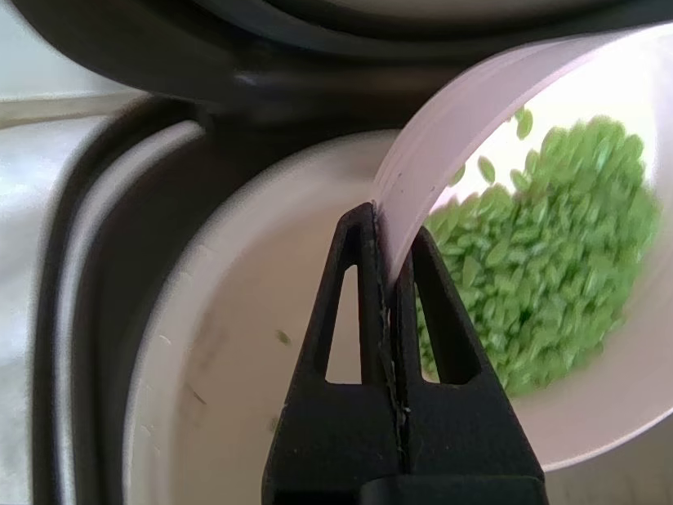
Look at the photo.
[request] Guess how far point column 647, row 57 is from the lens. Report lengths in m. Number only.
[reply] 0.148
[request] How far apart, point to point, are point column 225, row 2 and point column 577, row 217 in m? Number only.
[reply] 0.138
[request] How much distance separates the camera from point column 606, row 308 in m? Number only.
[reply] 0.182
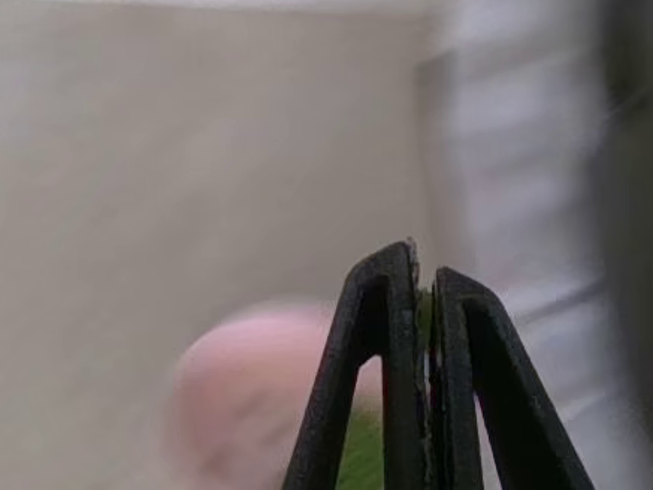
[request] Guess how far point column 492, row 48 is from the lens. Report lengths in m. Number only.
[reply] 0.718
[request] How far apart, point to point, are point column 478, row 251 and point column 257, row 281 in m? Number only.
[reply] 0.134
[request] How much distance separates the camera from point column 629, row 241 in m? Number only.
[reply] 0.462
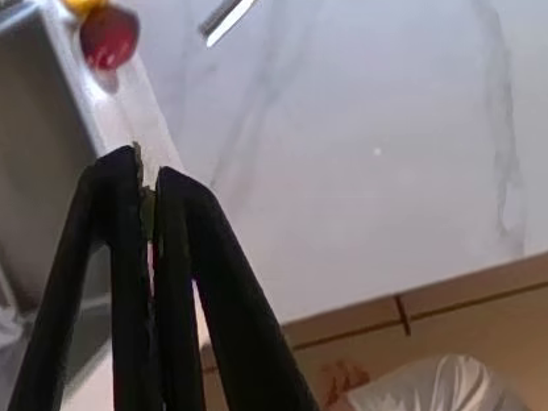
[request] Guess how far point column 266, row 156 is from the lens. Report lengths in m. Number only.
[reply] 1.184
[request] How far apart, point to point, are point column 414, row 243 and point column 266, row 156 in m? Number only.
[reply] 0.220
[request] How much distance separates the camera from point column 414, row 243 in m? Number only.
[reply] 1.195
